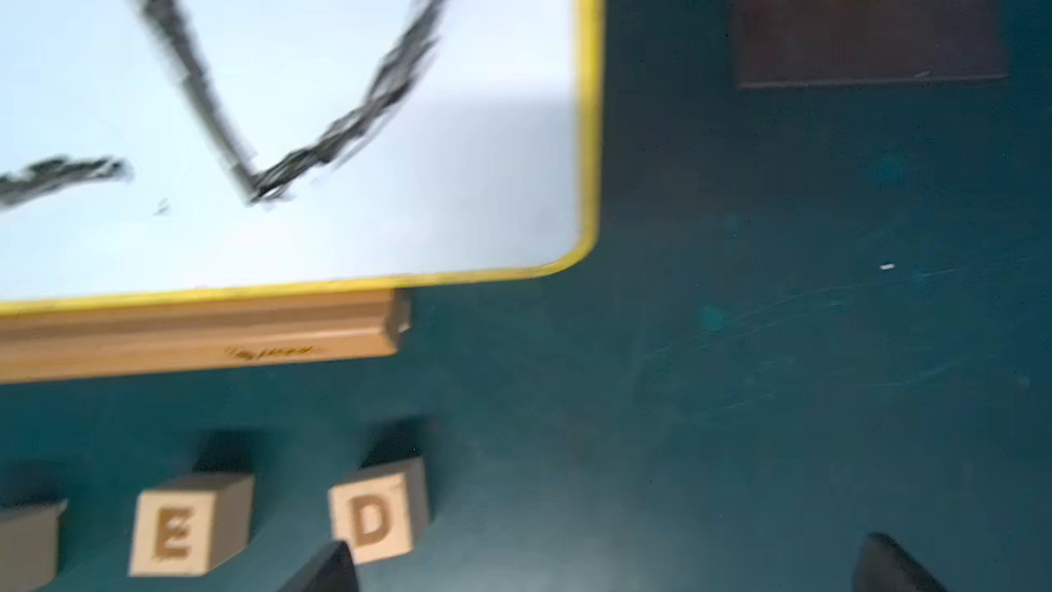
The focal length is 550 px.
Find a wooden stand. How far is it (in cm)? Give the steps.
Position in the image: (310, 326)
Edges: (122, 309), (126, 373)
Span in pixels = sqrt((126 - 122)^2 + (373 - 309)^2) = 64 px
Real span: about 2.5 cm
Distance from the camera = focal length * real span / span in pixels = 550 * 2.5 / 64 = 21.5 cm
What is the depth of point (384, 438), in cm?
26.3
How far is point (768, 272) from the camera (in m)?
0.280
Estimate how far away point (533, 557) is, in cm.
25.8
